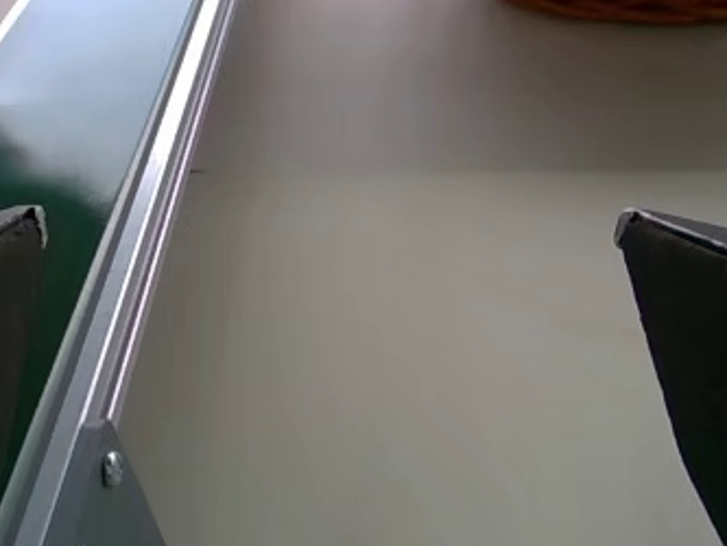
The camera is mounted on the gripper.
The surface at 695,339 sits 3.7 inches from the camera.
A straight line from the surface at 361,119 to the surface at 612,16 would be 5.3 inches long.
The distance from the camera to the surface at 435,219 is 12.8 inches.
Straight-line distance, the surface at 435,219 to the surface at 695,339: 9.2 inches.
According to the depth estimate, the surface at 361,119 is 15.1 inches from the camera.
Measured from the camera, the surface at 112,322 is 7.9 inches away.
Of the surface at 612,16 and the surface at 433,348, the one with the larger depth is the surface at 612,16.
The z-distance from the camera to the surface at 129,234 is 8.9 inches.
